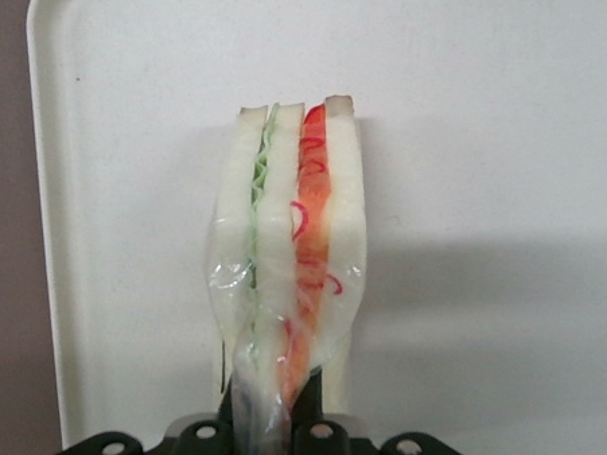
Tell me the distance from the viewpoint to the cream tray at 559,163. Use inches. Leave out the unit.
9.4
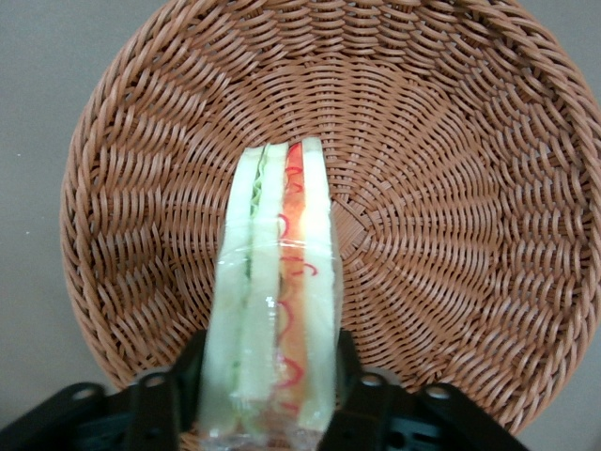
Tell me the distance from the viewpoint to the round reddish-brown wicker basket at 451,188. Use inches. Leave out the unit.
9.1
